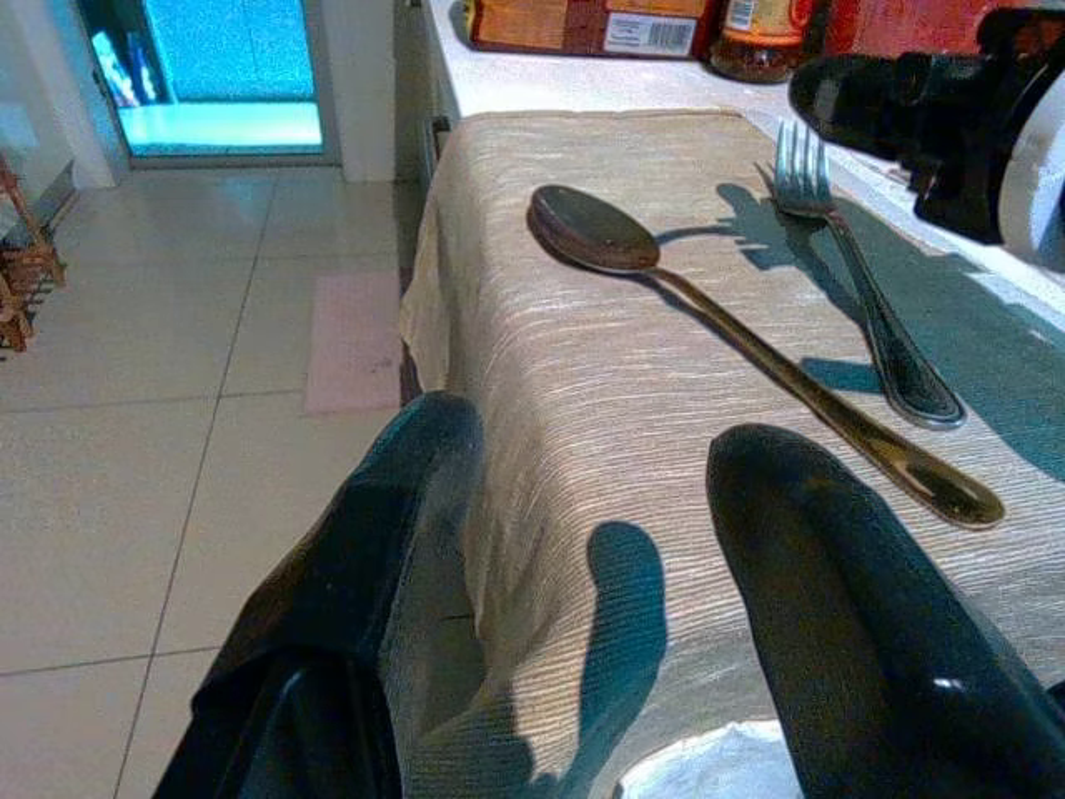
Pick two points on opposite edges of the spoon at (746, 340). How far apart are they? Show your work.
Actual span ≈ 19.8 cm
Opposite edges: (533, 196), (1004, 514)
Apparent span = √((1004 − 533)² + (514 − 196)²) = 568 px
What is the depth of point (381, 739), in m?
0.061
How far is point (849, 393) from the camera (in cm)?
20.7
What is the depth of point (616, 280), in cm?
24.7
